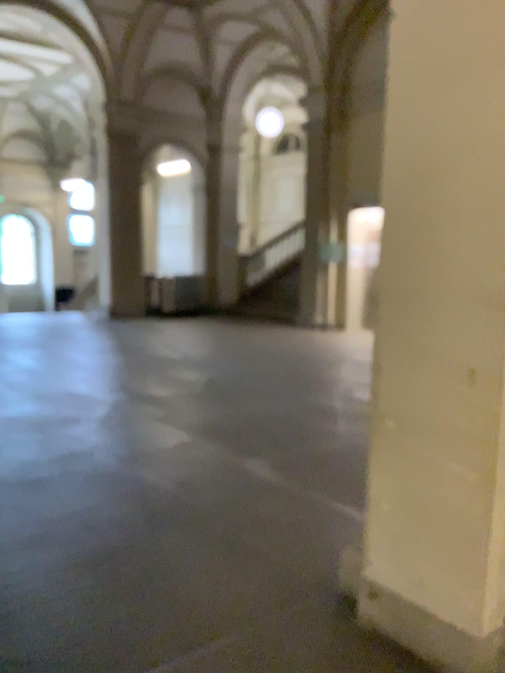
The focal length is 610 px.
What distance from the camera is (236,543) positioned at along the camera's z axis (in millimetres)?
3310

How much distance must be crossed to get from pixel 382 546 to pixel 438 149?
5.14ft

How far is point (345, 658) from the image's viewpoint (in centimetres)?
238

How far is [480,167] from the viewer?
206cm

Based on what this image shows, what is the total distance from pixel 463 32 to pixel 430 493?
1636 mm

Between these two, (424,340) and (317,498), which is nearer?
(424,340)

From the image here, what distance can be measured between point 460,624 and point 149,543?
1687mm

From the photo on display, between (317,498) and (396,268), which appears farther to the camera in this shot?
(317,498)

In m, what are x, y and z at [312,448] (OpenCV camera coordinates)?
(0.48, 0.89, 4.89)

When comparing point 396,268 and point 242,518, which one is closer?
point 396,268

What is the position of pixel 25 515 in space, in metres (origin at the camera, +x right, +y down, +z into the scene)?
(-1.34, 1.05, 3.59)

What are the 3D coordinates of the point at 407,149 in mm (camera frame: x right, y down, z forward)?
(576, -692, 2277)

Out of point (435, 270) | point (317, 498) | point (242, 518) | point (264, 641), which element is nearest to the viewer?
point (435, 270)

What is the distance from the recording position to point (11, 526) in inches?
135

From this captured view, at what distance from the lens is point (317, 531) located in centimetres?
349

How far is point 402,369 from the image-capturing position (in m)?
2.37

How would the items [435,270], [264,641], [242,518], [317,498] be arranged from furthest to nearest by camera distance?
[317,498]
[242,518]
[264,641]
[435,270]

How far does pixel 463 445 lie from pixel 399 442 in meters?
0.29

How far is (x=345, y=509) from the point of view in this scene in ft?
12.5

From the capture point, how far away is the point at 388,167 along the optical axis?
237 cm

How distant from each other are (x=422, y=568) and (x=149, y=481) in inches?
88.7

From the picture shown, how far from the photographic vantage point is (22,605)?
269cm

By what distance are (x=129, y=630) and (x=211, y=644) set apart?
0.35 meters
